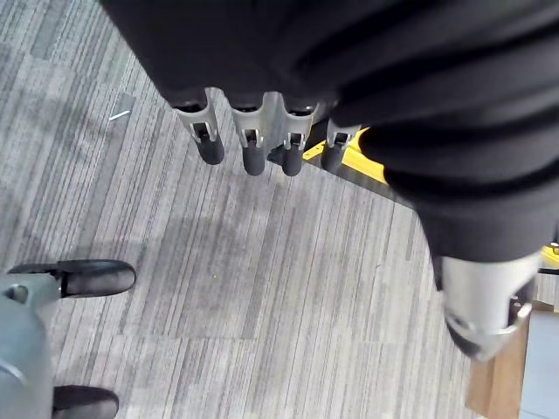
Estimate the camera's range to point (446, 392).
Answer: That's 1.097 m.
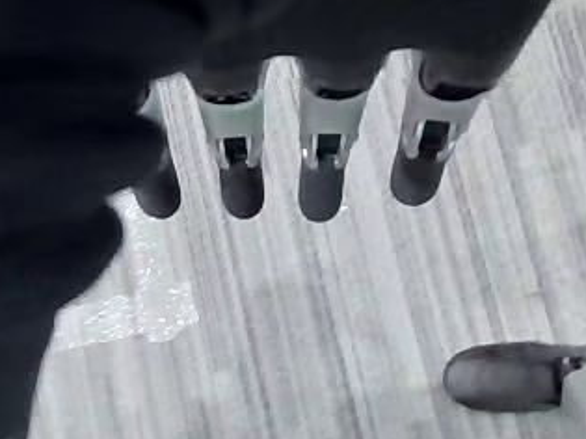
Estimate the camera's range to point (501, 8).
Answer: That's 0.099 m.
